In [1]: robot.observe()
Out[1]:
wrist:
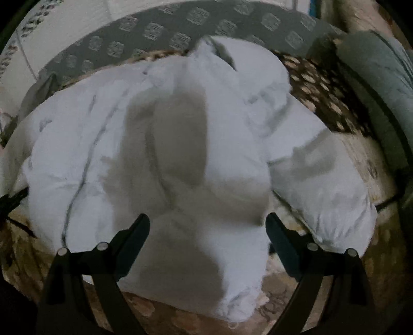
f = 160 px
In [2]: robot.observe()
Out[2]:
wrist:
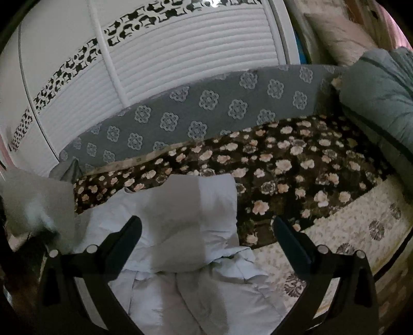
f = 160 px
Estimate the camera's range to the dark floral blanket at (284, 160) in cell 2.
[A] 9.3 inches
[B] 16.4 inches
B
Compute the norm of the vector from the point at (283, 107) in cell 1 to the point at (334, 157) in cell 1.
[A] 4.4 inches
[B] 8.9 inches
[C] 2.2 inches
A
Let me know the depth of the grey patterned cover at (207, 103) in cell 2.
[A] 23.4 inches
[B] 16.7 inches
A
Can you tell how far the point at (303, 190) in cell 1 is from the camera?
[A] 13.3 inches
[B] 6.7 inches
B
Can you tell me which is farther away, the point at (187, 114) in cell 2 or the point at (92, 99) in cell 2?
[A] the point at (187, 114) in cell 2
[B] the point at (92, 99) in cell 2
B
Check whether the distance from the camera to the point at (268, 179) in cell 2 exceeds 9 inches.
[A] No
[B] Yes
B
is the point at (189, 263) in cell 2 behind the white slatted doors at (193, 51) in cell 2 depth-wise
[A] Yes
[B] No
B
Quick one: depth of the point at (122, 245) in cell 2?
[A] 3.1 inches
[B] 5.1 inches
A
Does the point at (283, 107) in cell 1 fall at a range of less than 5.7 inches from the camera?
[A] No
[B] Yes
A
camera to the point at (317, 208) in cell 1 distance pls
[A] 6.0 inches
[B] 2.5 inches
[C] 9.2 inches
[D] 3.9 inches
A
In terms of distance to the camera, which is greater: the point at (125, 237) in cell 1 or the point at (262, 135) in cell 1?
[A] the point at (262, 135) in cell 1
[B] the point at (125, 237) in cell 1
A
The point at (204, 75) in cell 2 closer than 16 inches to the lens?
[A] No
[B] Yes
A
